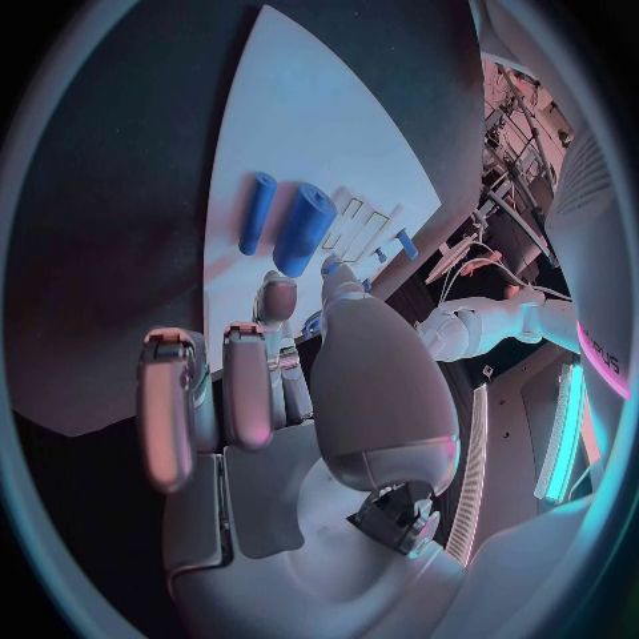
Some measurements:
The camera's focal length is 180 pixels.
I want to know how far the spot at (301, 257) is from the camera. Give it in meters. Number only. 0.133
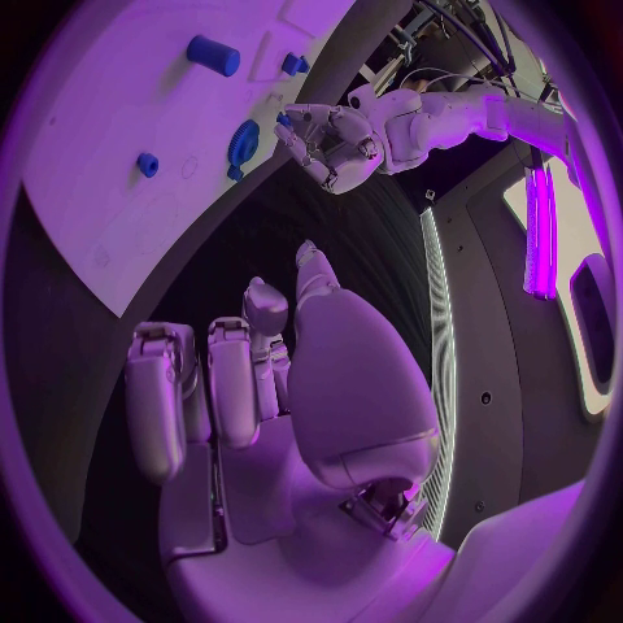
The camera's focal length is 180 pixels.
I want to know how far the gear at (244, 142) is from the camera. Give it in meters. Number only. 0.192
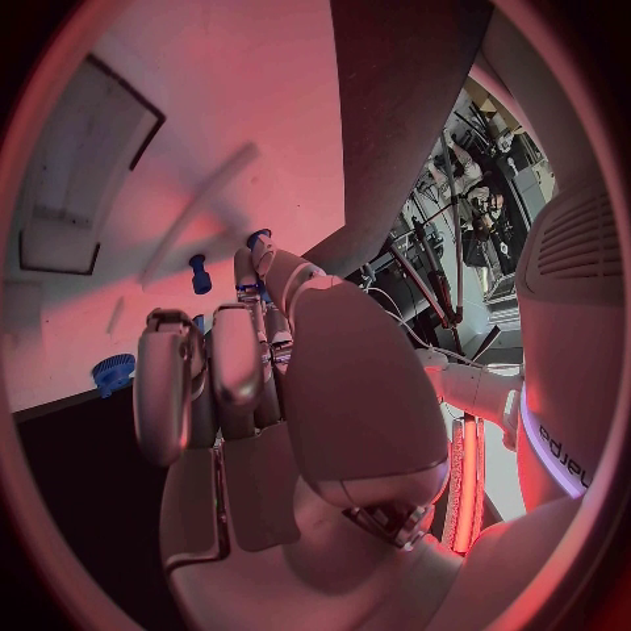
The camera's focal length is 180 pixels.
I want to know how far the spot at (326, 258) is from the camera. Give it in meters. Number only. 0.318
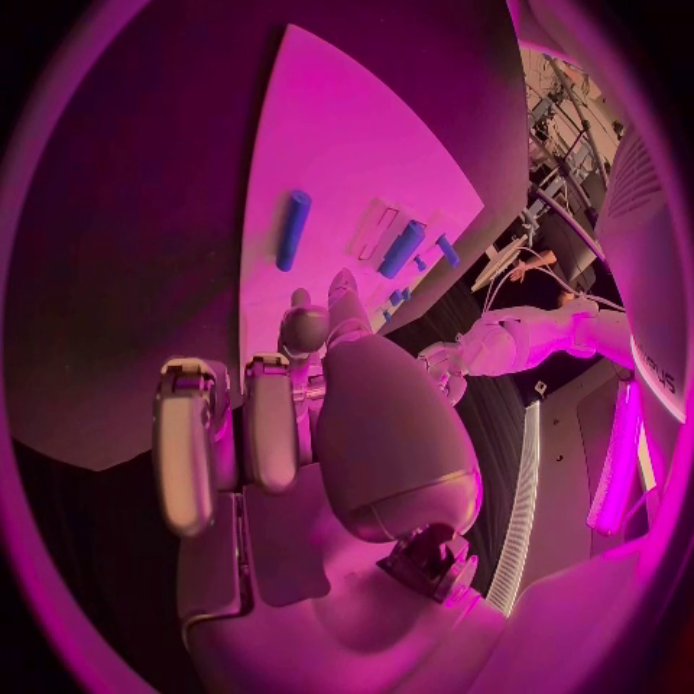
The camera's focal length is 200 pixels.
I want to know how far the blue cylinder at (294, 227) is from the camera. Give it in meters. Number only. 0.115
